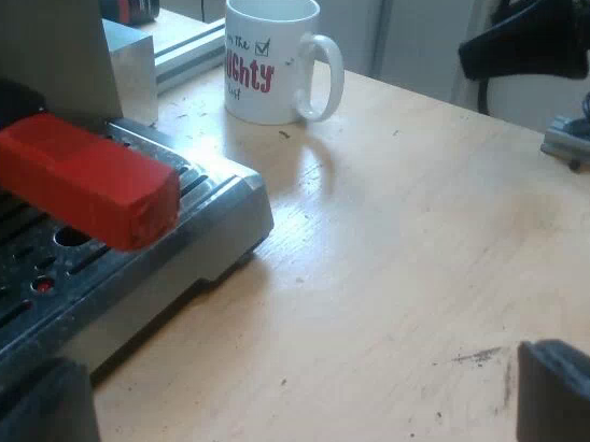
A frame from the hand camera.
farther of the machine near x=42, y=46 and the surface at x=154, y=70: the surface at x=154, y=70
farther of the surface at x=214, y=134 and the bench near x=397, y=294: the surface at x=214, y=134
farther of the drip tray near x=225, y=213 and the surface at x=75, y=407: the drip tray near x=225, y=213
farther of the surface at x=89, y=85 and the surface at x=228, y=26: the surface at x=228, y=26
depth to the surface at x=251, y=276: 42.4 centimetres
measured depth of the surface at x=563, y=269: 46.0 centimetres
